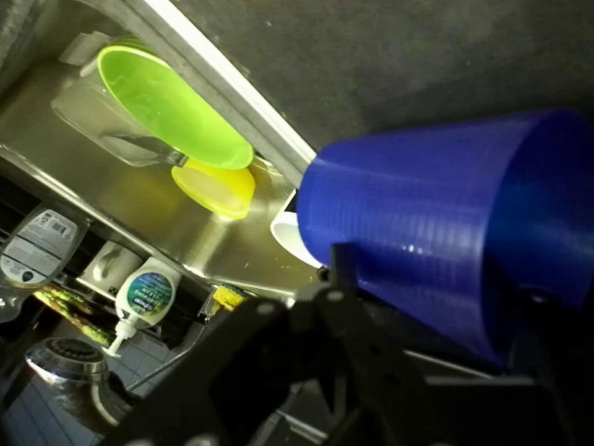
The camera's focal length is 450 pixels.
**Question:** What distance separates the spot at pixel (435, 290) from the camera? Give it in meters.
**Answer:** 0.130 m

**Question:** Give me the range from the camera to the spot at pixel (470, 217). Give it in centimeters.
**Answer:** 12.0 cm

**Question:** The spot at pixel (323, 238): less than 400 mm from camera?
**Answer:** yes

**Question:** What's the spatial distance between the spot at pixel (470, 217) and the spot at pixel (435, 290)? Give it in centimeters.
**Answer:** 2.4 cm

